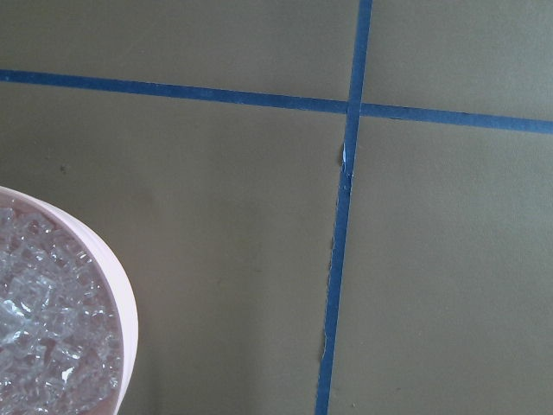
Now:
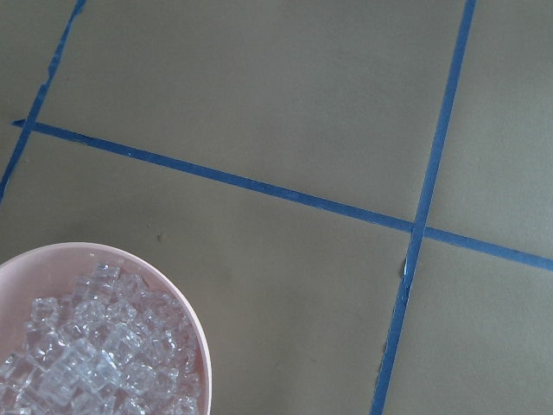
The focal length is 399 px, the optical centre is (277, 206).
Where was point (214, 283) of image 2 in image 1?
[135, 208]
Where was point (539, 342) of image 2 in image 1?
[498, 209]
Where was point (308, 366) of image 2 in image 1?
[253, 277]
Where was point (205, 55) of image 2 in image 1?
out of view
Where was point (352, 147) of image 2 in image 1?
[266, 23]
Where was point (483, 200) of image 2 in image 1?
[423, 61]
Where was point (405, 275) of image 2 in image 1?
[345, 162]
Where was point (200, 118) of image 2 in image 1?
[80, 19]
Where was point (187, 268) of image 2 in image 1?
[101, 197]
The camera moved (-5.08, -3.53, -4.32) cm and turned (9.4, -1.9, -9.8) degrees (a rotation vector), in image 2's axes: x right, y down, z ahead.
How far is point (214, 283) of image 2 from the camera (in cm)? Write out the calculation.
Match in image 1: (135, 208)
Lens distortion: small
Without the rotation = (135, 208) rotated by (-9.4, 1.9, 9.8) degrees = (145, 250)
Disparity in x = 145 - 214 = -69 px
Pixels from centre = 145 - 277 = -132 px
Depth = (focal length * move right - pixels from centre * move ahead) / disparity = (399 * (-5.08) - (-132) * (-4.32)) / (-69) = (-2026.92 - 570.24) / (-69) = -2597.16 / (-69) = 37.6 cm
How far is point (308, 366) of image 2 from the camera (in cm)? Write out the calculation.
Match in image 1: (253, 277)
Lens distortion: small
Without the rotation = (253, 277) rotated by (-9.4, 1.9, 9.8) degrees = (248, 342)
Disparity in x = 248 - 308 = -60 px
Pixels from centre = 248 - 277 = -29 px
Depth = (focal length * move right - pixels from centre * move ahead) / disparity = (399 * (-5.08) - (-29) * (-4.32)) / (-60) = (-2026.92 - 125.28) / (-60) = -2152.2 / (-60) = 35.9 cm
